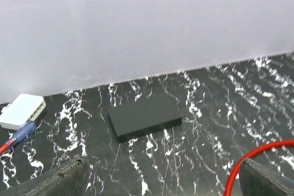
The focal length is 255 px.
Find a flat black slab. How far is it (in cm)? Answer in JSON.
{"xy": [144, 115], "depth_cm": 60.8}
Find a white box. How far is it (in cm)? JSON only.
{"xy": [22, 110], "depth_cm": 61.9}
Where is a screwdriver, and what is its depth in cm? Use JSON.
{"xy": [10, 145], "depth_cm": 56.3}
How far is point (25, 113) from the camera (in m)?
0.61
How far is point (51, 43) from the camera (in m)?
0.60
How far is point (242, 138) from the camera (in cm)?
59.5
